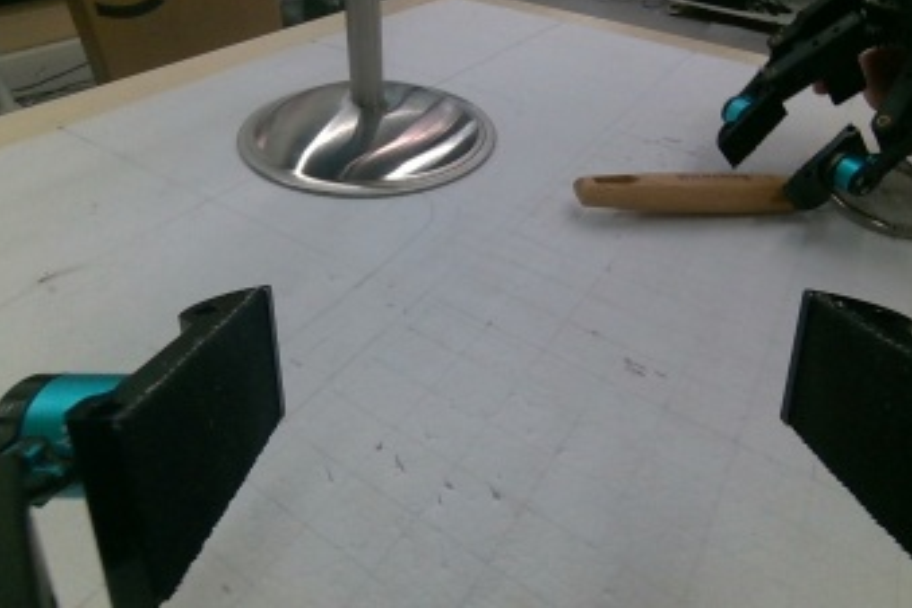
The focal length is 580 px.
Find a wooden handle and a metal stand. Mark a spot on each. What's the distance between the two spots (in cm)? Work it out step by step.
Wooden handle: pixel (649, 192), depth ≈ 28.1 cm
Metal stand: pixel (367, 138), depth ≈ 32.5 cm
Difference across the image ≈ 14.9 cm
Depth difference = 32.5 - 28.1 = 4.4 cm
Distance = √(difference across the image² + depth difference²) = √(14.9² + 4.4²) = 15.5 cm
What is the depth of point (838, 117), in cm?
40.4
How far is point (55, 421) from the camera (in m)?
0.071
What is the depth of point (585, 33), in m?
0.518
